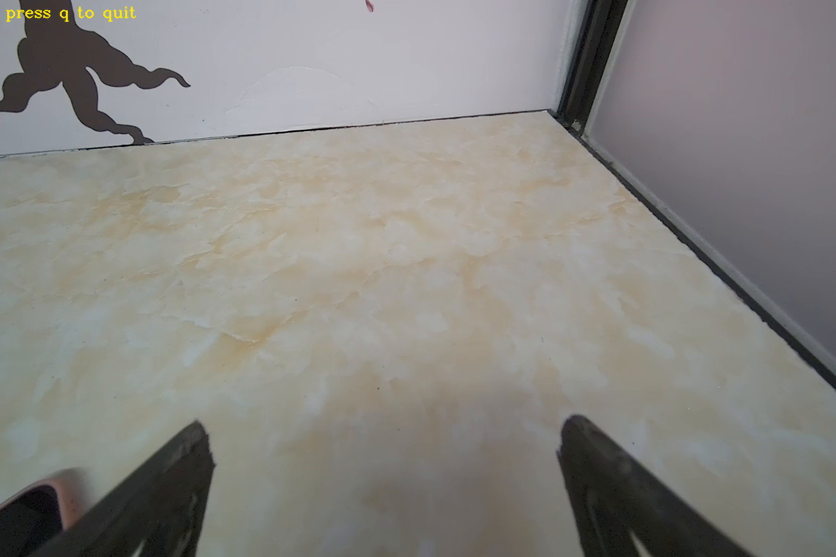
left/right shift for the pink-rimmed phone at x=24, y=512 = 15.5 cm left
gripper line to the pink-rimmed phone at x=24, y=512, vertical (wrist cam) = 8.5 cm down
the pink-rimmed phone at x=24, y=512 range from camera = 15.7 cm
